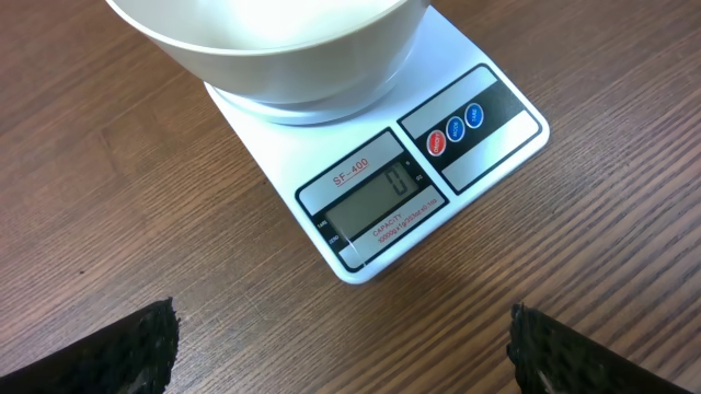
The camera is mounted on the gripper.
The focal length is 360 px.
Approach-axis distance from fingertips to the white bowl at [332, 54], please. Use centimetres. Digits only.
7.7
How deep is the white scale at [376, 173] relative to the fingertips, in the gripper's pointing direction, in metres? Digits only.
0.116
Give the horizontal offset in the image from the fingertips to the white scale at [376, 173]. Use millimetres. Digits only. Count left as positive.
-15
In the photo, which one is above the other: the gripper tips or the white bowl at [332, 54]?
The white bowl at [332, 54].
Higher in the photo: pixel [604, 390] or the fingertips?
The fingertips.
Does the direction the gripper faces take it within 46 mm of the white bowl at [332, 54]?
Nope.
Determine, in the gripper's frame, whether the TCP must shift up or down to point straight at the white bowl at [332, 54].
up
